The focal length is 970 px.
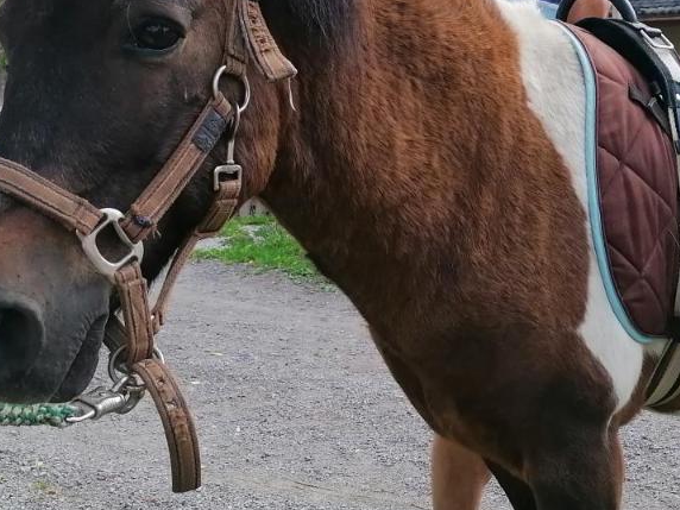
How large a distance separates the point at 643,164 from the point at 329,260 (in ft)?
2.31

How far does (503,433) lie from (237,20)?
994 millimetres

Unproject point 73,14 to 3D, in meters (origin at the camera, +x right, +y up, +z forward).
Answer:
(-0.44, 0.40, 1.62)

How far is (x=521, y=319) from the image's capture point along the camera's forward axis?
1.92m

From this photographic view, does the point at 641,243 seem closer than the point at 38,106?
No

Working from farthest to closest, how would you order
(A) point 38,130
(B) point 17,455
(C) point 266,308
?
(C) point 266,308 > (B) point 17,455 > (A) point 38,130

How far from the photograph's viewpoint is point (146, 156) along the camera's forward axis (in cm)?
163

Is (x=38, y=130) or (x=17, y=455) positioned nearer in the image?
(x=38, y=130)

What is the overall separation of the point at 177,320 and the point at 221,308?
1.29ft

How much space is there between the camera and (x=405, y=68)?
6.41 ft

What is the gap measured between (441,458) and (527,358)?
3.73ft

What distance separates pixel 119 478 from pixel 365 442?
1.17 metres

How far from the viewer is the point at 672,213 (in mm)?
2052

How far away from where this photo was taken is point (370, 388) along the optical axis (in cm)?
567

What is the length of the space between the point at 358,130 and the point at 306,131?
10 centimetres

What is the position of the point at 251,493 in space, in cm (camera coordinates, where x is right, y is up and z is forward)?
(-37, -102, 428)

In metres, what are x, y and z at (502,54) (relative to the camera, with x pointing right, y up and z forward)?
(0.35, 0.44, 2.07)

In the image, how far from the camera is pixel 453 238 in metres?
1.93

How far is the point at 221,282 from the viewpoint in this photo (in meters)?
8.40

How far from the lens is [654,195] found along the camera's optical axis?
79.7 inches

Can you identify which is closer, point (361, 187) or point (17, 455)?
point (361, 187)

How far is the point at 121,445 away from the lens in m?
4.94

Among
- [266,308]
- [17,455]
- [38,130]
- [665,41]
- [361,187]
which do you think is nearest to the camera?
[38,130]
